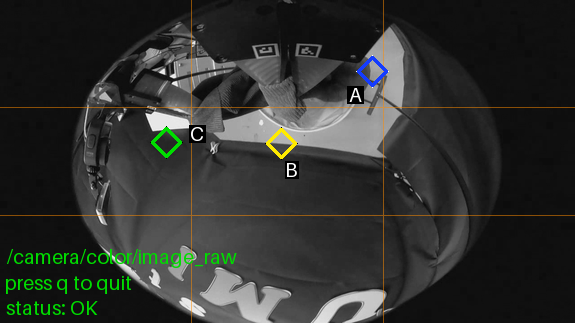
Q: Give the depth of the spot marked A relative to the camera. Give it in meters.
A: 0.550 m
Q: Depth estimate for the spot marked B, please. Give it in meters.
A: 1.175 m
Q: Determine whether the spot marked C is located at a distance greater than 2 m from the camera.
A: Nope
